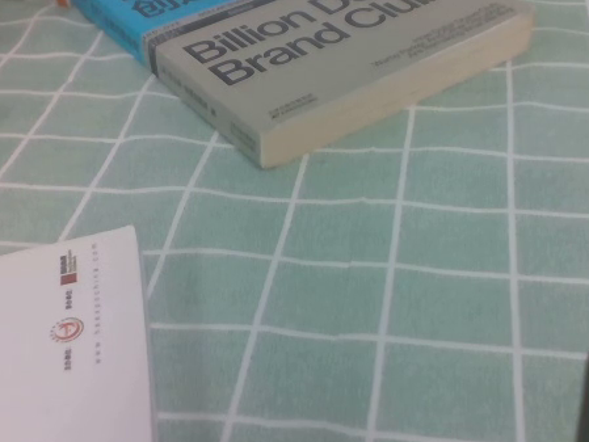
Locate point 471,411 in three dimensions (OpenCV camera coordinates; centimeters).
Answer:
(5.7, 6.1, 25.2)

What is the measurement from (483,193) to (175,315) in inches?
5.45

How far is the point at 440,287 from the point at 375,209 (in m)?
0.053

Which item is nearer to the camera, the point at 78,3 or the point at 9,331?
the point at 9,331

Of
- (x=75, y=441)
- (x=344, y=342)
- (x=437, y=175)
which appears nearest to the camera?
(x=75, y=441)

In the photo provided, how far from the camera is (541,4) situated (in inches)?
17.99

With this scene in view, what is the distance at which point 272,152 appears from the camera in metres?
0.357

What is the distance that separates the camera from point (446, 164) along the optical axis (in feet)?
1.155

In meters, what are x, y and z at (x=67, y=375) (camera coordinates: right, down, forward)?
(-0.075, 0.052, 0.266)

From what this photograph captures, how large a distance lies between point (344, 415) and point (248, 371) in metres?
0.038

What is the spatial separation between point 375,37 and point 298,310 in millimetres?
168

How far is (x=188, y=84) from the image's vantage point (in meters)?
0.396

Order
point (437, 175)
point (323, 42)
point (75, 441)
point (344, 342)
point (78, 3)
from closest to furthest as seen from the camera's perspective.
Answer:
point (75, 441) → point (344, 342) → point (437, 175) → point (323, 42) → point (78, 3)

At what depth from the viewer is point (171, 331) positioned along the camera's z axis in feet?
0.954

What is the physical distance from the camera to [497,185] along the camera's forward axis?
338 millimetres

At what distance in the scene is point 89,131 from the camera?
399mm

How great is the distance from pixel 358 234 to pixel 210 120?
0.358 ft

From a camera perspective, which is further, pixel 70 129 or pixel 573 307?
pixel 70 129

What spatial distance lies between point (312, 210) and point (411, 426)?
116 millimetres

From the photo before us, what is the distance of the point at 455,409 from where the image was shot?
253 millimetres

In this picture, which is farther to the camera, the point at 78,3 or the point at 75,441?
the point at 78,3

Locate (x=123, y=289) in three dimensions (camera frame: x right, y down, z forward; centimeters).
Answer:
(-6.4, 2.6, 29.9)

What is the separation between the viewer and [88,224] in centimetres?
34.4
